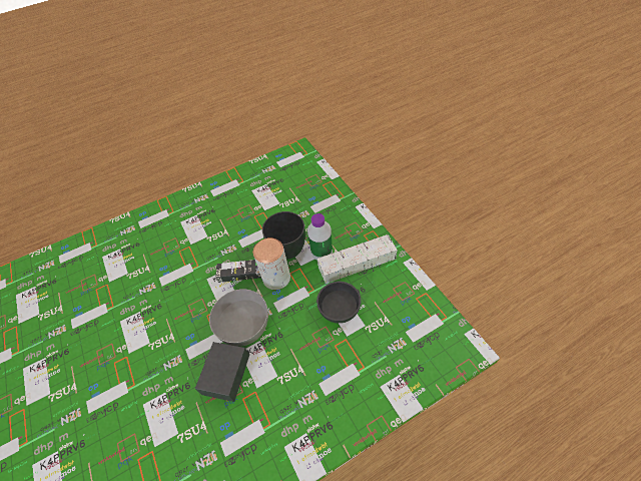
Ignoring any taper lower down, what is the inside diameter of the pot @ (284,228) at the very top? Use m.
0.096 m
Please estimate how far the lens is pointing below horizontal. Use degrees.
53 deg
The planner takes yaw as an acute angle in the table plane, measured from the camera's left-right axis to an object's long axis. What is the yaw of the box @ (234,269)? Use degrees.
5 deg
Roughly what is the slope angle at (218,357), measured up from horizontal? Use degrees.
0 deg
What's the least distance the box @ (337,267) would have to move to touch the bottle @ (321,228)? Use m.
0.014 m
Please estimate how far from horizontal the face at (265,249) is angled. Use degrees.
0 deg
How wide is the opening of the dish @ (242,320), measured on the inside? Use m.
0.123 m
